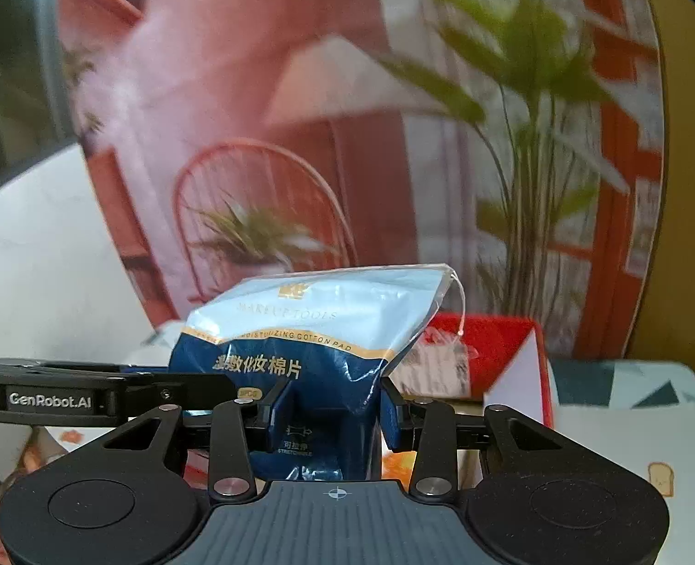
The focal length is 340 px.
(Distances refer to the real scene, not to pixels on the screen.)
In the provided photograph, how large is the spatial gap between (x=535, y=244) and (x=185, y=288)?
2.615 feet

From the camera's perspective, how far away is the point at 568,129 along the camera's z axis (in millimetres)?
360

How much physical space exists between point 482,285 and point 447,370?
22.4 cm

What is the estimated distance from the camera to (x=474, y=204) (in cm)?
47.7

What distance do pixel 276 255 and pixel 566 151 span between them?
53.9cm

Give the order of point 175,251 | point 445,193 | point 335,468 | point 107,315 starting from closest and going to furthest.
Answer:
point 335,468 < point 445,193 < point 175,251 < point 107,315

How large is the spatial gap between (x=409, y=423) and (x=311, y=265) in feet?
1.858

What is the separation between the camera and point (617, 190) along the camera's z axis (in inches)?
14.39

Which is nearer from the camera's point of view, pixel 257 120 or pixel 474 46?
pixel 474 46

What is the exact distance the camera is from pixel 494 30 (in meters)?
0.330

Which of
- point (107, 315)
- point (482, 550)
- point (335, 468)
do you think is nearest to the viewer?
point (482, 550)

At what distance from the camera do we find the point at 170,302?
2.898 ft

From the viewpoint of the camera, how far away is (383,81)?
0.426m

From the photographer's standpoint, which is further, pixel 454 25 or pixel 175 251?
pixel 175 251

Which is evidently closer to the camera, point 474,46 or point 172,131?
point 474,46

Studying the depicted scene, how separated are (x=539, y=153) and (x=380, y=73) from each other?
246mm

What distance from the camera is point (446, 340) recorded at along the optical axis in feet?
1.146

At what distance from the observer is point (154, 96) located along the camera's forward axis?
0.552 meters

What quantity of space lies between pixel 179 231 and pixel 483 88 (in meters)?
0.682

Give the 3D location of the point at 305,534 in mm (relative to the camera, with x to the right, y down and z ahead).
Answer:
(-6, 39, 43)

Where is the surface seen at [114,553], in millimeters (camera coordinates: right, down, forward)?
(-34, 39, 29)

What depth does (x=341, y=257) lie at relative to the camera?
61.4 cm

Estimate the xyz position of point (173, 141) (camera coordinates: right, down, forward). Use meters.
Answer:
(-0.351, -0.294, 0.598)
